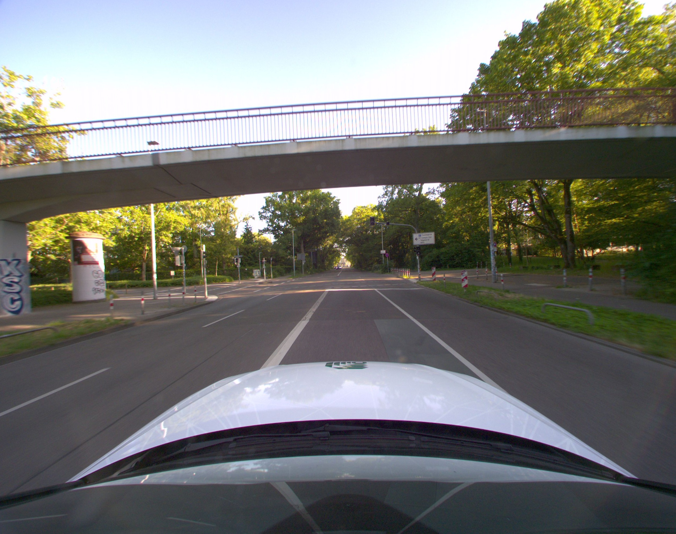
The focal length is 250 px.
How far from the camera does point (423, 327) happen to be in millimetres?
6120

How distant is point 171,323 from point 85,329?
6.80ft

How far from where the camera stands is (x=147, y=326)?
8.35 m

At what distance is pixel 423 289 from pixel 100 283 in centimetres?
1948

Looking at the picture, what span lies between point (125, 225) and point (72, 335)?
35.7 metres

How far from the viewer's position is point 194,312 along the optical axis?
10.8 meters

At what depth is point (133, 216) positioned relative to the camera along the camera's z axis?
35334mm

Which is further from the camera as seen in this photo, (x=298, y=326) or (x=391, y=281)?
(x=391, y=281)

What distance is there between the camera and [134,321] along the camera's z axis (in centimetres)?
890

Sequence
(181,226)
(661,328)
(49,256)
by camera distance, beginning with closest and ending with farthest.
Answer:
(661,328) → (49,256) → (181,226)

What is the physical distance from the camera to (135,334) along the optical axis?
23.2 ft

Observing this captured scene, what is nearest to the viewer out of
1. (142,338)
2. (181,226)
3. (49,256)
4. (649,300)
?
(142,338)

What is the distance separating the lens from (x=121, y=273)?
42.4 meters

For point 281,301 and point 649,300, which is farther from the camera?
point 281,301

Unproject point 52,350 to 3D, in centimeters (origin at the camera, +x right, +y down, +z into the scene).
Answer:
(-717, 207, 624)

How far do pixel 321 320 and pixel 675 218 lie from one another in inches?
449

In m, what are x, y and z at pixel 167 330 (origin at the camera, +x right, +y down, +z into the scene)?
(-5.09, 1.86, 7.35)

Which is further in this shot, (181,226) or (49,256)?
(181,226)

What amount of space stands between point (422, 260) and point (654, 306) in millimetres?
38140

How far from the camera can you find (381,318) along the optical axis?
7123 millimetres

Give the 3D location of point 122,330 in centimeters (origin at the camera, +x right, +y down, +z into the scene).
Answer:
(-700, 204, 802)

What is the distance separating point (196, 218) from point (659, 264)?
55.2 m

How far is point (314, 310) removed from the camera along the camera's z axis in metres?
8.75
